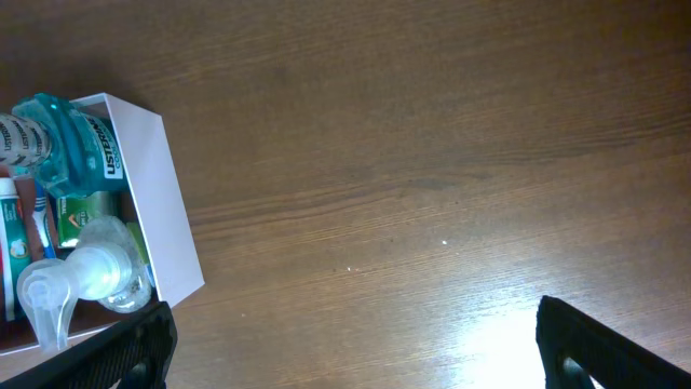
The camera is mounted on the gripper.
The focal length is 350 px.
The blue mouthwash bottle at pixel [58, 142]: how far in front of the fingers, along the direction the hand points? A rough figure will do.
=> About 0.16 metres.
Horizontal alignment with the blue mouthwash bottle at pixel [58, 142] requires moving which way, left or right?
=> Left, that's it.
